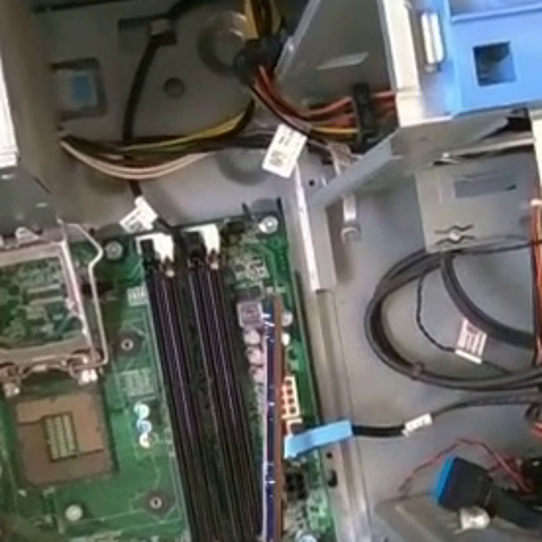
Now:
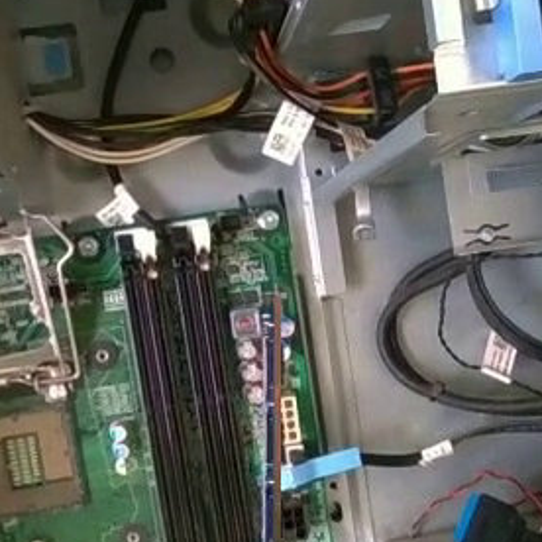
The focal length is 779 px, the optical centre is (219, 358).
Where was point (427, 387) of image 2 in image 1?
[408, 368]
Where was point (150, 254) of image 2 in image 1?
[168, 255]
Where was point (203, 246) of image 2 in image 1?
[213, 248]
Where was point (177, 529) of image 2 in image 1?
[194, 493]
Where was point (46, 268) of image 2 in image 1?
[79, 269]
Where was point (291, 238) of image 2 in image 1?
[288, 240]
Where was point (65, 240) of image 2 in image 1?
[95, 245]
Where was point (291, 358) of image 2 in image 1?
[290, 344]
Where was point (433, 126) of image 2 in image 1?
[398, 150]
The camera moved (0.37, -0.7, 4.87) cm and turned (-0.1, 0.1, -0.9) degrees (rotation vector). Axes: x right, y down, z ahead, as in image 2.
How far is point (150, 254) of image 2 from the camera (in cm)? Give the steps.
In image 1: (168, 255)
Lens distortion: small
Without the rotation = (168, 255) rotated by (0.1, -0.1, 0.9) degrees = (168, 253)
Disparity in x = 168 − 150 = 18 px
Pixels from centre = 168 − 219 = -51 px
Depth = (focal length × move right − pixels from centre × move ahead) / disparity = (779 × 0.37 − (-51) × 4.87) / 18 = (288.23 − (-248.37)) / 18 = 536.6 / 18 = 29.8 cm
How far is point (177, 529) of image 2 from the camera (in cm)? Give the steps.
In image 1: (194, 493)
Lens distortion: small
Without the rotation = (194, 493) rotated by (0.1, -0.1, 0.9) degrees = (191, 491)
Disparity in y = 491 − 529 = -38 px
Pixels from centre = 491 − 358 = 133 px
Depth = (focal length × move down − pixels from centre × move ahead) / disparity = (779 × (-0.7) − 133 × 4.87) / (-38) = (-545.3 − 647.71) / (-38) = -1193.01 / (-38) = 31.4 cm
